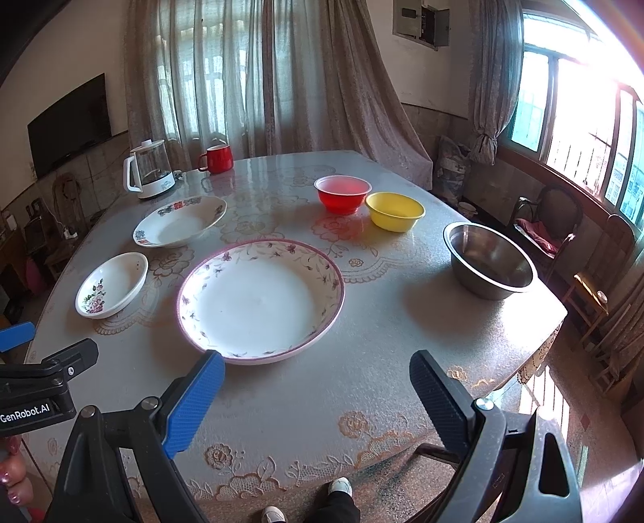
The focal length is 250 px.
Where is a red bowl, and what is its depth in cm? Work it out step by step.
Pixel: (332, 195)
Edge pixels: (317, 190), (364, 198)
Apparent size = √((364 − 317)² + (198 − 190)²) = 48 px
True size ≈ 9.0 cm
Depth = focal length × true size ÷ apparent size = 250 × 9.0 ÷ 48 = 46.9 cm
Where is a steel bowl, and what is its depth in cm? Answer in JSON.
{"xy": [490, 266], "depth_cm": 35.1}
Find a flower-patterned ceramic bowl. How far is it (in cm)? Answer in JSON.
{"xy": [258, 300], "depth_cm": 30.1}
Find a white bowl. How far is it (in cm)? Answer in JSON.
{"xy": [180, 222], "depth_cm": 46.0}
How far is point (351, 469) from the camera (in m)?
0.16
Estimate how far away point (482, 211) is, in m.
2.13
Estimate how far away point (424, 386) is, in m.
0.09
